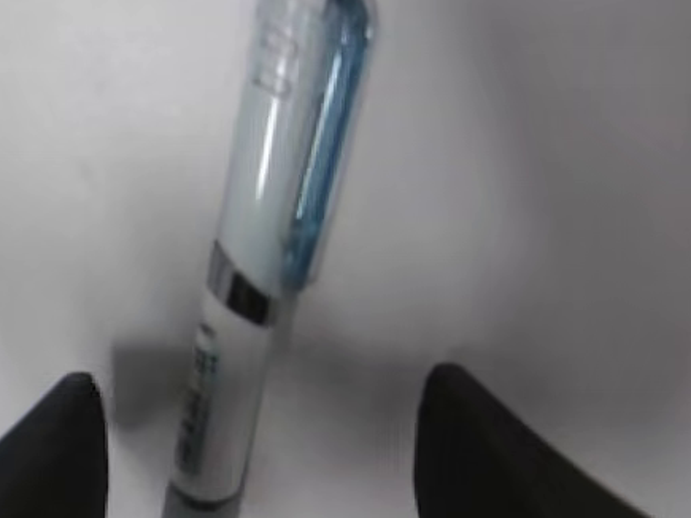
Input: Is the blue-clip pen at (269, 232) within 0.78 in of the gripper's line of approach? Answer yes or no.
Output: No
